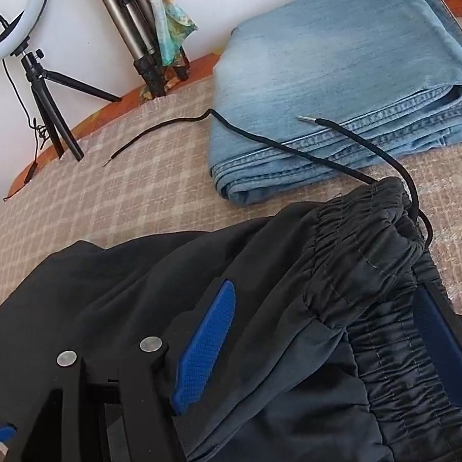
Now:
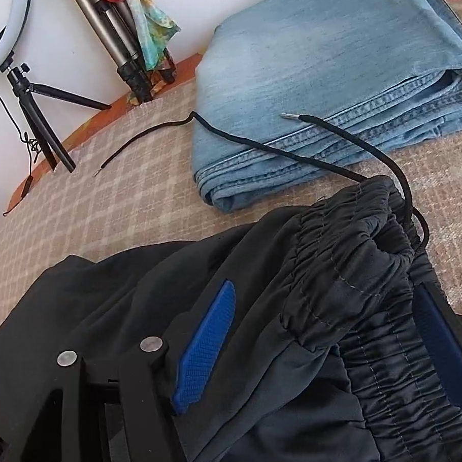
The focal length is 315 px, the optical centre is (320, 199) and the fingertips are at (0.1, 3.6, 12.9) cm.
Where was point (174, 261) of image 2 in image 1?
[187, 251]
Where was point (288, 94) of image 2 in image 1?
[305, 98]
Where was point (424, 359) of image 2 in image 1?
[425, 347]
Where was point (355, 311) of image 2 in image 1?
[375, 289]
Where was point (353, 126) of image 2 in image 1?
[366, 132]
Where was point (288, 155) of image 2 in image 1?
[303, 155]
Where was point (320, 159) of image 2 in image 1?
[334, 161]
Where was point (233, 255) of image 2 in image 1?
[251, 245]
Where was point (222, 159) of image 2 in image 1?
[240, 155]
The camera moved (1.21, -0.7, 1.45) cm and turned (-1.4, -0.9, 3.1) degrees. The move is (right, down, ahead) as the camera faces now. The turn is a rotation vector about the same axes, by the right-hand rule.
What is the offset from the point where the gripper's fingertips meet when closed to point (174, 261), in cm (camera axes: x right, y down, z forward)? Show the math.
Same point in image 1: (187, 251)
Lens distortion: too large to triangulate
Depth by eye ≈ 18.6 cm
Right of the camera ≈ -9.5 cm
Down from the camera ≈ 4.0 cm
From the fingertips = (right, down, depth) − fingertips = (-9.5, 4.0, 18.6) − (0.1, 3.6, 12.9) = (-9.6, 0.4, 5.7) cm
If I closed now, would that point be between the fingertips? no
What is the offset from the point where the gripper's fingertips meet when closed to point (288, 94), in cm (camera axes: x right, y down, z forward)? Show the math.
Same point in image 1: (305, 98)
Lens distortion: small
Corrected for the turn = (305, 98) rotated by (1.4, 0.9, -3.1) degrees = (304, 90)
Shift in x = 304 − 288 = 16 px
Pixels from centre = 304 − 320 = -16 px
Depth = (focal length × move right − pixels from centre × move ahead) ÷ shift = (315 × 1.21 − (-16) × 1.45) ÷ 16 = (381.15 − (-23.2)) ÷ 16 = 404.35 ÷ 16 = 25.3 cm
Right of the camera ≈ -2.7 cm
Down from the camera ≈ -8.8 cm
From the fingertips = (right, down, depth) − fingertips = (-2.7, -8.8, 25.3) − (0.1, 3.6, 12.9) = (-2.8, -12.4, 12.4) cm
If I closed now, would that point be between the fingertips? no
